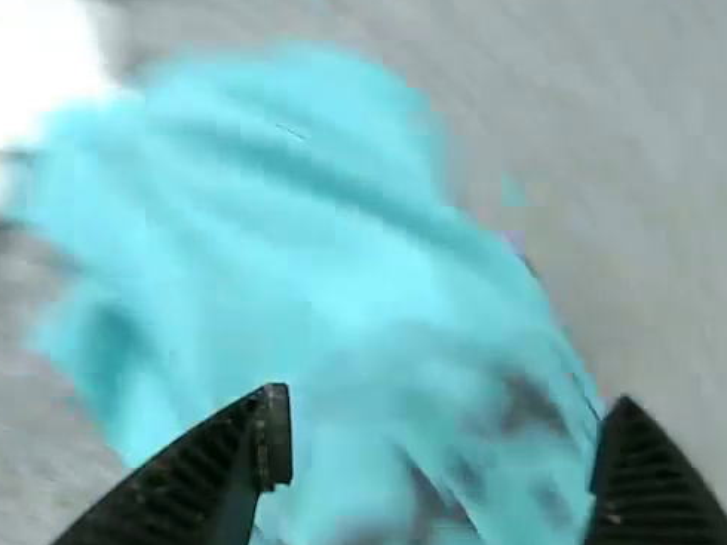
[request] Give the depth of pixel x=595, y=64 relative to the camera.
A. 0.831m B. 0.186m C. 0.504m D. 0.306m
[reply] D. 0.306m
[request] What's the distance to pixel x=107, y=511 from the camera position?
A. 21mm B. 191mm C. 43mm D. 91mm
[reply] D. 91mm
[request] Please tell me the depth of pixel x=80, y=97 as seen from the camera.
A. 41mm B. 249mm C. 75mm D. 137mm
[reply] B. 249mm
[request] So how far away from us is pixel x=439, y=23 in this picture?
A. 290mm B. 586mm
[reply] A. 290mm
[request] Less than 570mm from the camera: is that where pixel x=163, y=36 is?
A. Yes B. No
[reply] A. Yes
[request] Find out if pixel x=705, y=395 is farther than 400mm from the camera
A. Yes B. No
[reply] B. No
